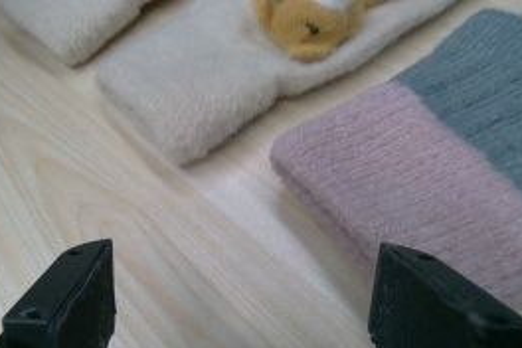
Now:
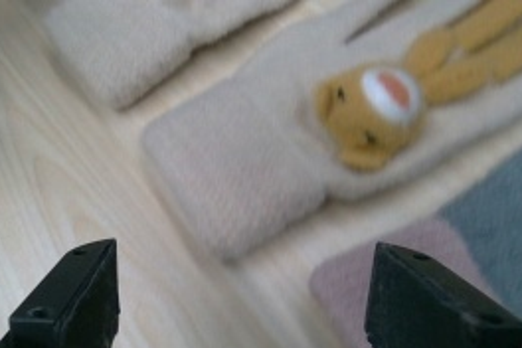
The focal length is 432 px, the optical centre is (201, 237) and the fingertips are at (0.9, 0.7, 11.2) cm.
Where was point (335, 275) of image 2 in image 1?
[292, 138]
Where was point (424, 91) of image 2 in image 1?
out of view
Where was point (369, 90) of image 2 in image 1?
out of view
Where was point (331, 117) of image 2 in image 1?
[273, 21]
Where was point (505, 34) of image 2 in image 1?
out of view
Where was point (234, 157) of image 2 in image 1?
[184, 67]
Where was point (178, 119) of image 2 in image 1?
[130, 52]
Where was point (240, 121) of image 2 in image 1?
[188, 42]
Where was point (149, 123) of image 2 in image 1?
[102, 63]
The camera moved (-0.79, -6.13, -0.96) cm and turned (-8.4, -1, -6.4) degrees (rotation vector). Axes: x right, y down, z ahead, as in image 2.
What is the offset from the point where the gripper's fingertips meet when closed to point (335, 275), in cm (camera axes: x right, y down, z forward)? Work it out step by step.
Same point in image 1: (292, 138)
Lens distortion: small
Without the rotation = (292, 138) rotated by (8.4, 1, 6.4) degrees = (319, 80)
Shift in y = 80 − 275 = -195 px
Pixels from centre = 80 − 237 = -157 px
Depth = (focal length × move down − pixels from centre × move ahead) ÷ shift = (432 × (-6.13) − (-157) × (-0.96)) ÷ (-195) = (-2648.16 − 150.72) ÷ (-195) = -2798.88 ÷ (-195) = 14.4 cm
Right of the camera = (x − centre x) × depth ÷ focal length = (335 − 201) × 14.4 ÷ 432 = 4.5 cm
Down from the camera = (y − centre y) × depth ÷ focal length = (275 − 237) × 14.4 ÷ 432 = 1.3 cm
From the fingertips = (right, down, depth) − fingertips = (4.5, 1.3, 14.4) − (0.9, 0.7, 11.2) = (3.6, 0.6, 3.2) cm
Between the fingers? no
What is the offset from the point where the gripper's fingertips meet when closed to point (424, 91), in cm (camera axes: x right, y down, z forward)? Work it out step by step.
Same point in image 1: out of view, so can't triangulate
Depth by eye ≈ 17.1 cm
Right of the camera = (x − centre x) × depth ÷ focal length = (424 − 201) × 17.1 ÷ 432 = 8.8 cm
Down from the camera = (y − centre y) × depth ÷ focal length = (91 − 237) × 17.1 ÷ 432 = -5.8 cm
From the fingertips = (right, down, depth) − fingertips = (8.8, -5.8, 17.1) − (0.9, 0.7, 11.2) = (7.9, -6.5, 5.9) cm
Between the fingers? no
